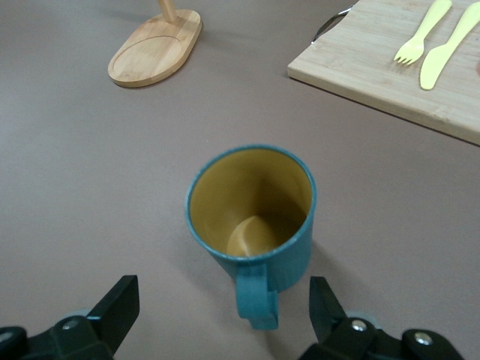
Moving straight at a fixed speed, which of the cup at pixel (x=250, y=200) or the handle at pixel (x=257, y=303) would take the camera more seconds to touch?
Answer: The cup.
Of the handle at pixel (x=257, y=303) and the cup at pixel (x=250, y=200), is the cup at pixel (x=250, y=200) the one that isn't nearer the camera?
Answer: Yes.
